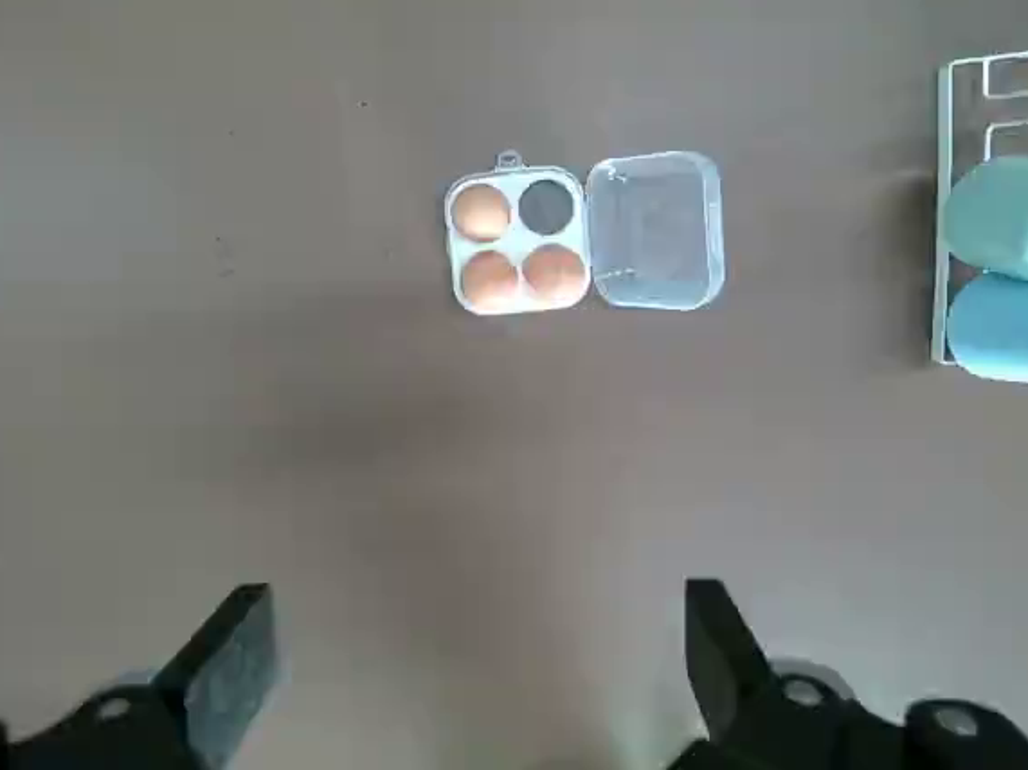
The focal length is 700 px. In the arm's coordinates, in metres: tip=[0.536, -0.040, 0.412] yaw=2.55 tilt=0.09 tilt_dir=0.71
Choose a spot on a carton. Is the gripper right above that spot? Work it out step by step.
Carton: pixel (523, 238)
Going straight down, the gripper lands at: (526, 313)
Error right in the image ≈ -0.002 m
Error up in the image ≈ 0.054 m
Image right, in the arm's axes = (cos(yaw), sin(yaw)) = (cos(2.55), sin(2.55)) = (-0.830, 0.558)
Image up, in the arm's axes = (-sin(yaw), cos(yaw)) = (-0.558, -0.830)
Move = error right × image right + error up × image up = -0.002 × (-0.830, 0.558) + 0.054 × (-0.558, -0.830) = (-0.028, -0.046) m
Goal = tip + move = (0.536, -0.040) + (-0.028, -0.046) = (0.508, -0.086) m
Distance to move = √((-0.028)² + (-0.046)²) = 0.054 m
Lined up (within 0.02 m)? 0.054 ≥ 0.02, so no
